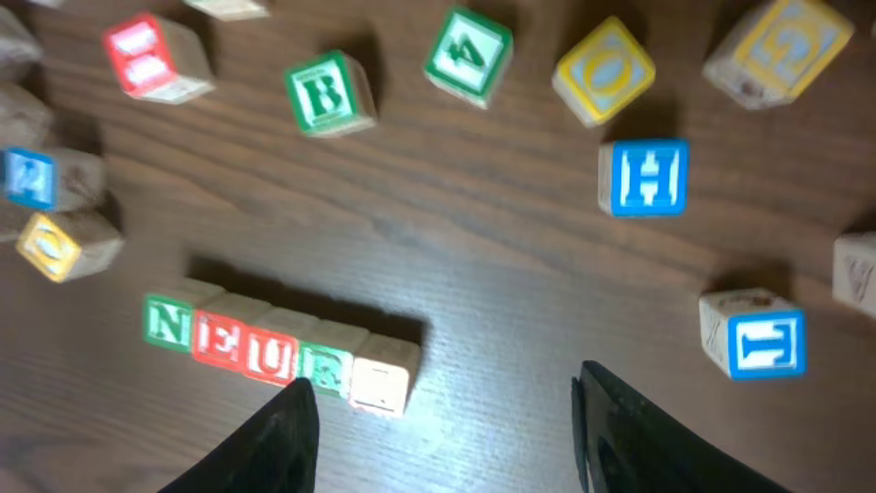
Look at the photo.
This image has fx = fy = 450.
Q: Which of the yellow cube located at [604, 74] or the small pale wooden cube located at [388, 356] would a wiper moving upward from the image's bottom border reach sooner?
A: The small pale wooden cube.
Q: Between the block located at [753, 323] and the yellow cube located at [604, 74], which would max() with key set to pixel x return, the block located at [753, 323] or the yellow cube located at [604, 74]?
A: The block.
Q: Which direction, right or left as seen in the image, should the yellow cube located at [604, 74] be nudged to get it closer to the block located at [753, 323]?
A: Right.
Q: Viewed upside down, would the small pale wooden cube located at [388, 356] look higher in the photo than the yellow cube located at [604, 74]?
A: Yes.
